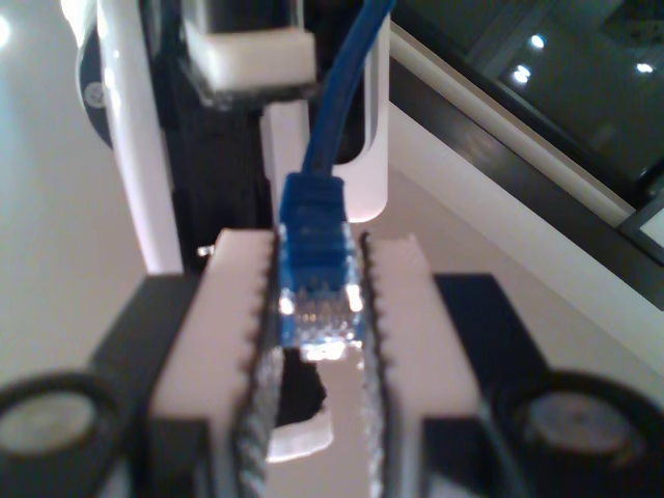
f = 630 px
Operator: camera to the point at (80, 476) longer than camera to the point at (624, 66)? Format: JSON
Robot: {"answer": false}
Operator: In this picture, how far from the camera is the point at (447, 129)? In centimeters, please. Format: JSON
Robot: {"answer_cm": 204}
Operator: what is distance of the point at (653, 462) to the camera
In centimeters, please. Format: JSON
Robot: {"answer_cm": 6}
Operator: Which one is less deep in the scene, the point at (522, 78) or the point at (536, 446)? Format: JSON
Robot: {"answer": "point at (536, 446)"}
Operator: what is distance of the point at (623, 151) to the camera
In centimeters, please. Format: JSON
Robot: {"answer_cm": 222}
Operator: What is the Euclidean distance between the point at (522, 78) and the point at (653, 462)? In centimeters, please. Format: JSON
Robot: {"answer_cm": 228}
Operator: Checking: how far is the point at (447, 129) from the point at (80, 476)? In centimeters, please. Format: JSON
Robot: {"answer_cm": 206}
